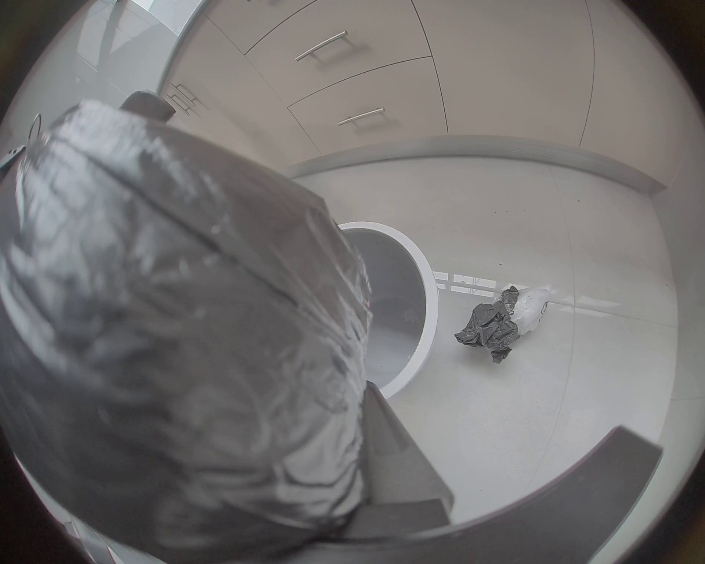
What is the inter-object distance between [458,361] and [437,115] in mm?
594

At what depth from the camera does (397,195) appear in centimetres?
55.5

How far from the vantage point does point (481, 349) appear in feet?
1.06

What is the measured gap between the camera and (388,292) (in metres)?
0.41

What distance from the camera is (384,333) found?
1.368ft

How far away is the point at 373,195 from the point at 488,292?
1.475 ft

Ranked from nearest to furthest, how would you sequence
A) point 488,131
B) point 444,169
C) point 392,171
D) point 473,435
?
point 473,435 < point 488,131 < point 444,169 < point 392,171

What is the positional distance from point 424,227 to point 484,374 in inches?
14.60

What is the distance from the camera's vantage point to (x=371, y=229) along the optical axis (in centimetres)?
23.5

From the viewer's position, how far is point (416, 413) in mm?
331

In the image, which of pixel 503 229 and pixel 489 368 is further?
pixel 503 229

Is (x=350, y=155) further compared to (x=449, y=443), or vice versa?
(x=350, y=155)

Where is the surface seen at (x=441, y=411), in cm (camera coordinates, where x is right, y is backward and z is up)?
(17.8, -31.2, -25.7)

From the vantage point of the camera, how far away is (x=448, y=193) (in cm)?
47.7

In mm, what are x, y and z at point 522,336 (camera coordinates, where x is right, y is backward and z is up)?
(341, -295, -109)

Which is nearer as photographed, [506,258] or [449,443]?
[449,443]

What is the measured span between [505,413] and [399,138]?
73.8 centimetres

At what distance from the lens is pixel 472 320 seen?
0.992 ft

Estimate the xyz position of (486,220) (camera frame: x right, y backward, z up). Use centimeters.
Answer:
(33.5, -40.3, 15.2)

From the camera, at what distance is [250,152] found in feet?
2.28

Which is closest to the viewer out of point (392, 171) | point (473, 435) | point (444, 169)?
point (473, 435)

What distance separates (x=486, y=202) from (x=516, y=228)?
109mm

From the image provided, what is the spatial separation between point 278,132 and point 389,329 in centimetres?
76.6
